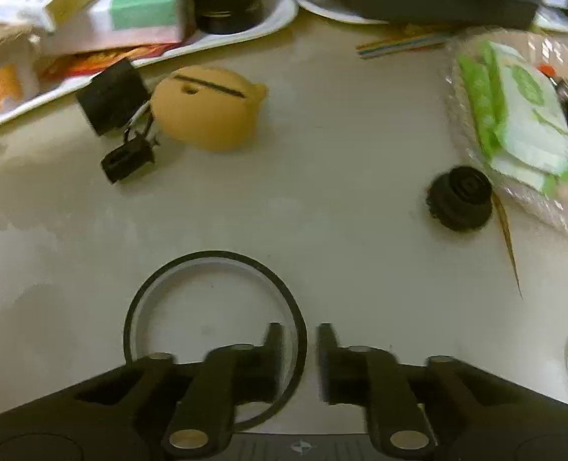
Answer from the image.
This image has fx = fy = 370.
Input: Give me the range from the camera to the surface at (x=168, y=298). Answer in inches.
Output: 7.3in from the camera.
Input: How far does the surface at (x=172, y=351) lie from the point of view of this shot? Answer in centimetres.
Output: Estimated at 17.3cm.
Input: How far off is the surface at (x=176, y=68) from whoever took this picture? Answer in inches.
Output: It's 11.0in away.
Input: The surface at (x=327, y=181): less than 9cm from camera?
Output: no
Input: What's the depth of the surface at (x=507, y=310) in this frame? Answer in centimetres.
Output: Its depth is about 17.6cm.
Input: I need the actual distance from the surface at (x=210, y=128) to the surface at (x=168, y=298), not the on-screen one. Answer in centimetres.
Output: roughly 9.7cm
